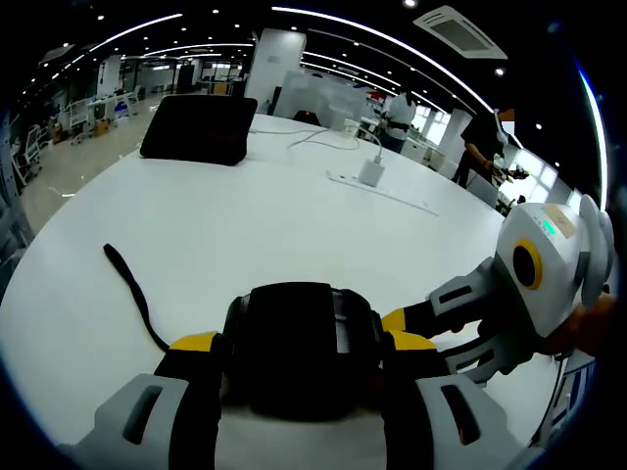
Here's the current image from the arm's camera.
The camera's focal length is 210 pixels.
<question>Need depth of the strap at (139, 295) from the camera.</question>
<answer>About 128 mm.</answer>
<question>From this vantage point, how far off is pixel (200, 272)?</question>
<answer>About 176 mm.</answer>
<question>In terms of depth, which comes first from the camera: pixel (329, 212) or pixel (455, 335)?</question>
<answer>Pixel (455, 335).</answer>
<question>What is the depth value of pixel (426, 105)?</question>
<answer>About 4876 mm.</answer>
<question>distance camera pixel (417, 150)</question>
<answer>About 3108 mm.</answer>
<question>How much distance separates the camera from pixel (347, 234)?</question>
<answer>About 279 mm.</answer>
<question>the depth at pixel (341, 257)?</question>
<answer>About 242 mm.</answer>
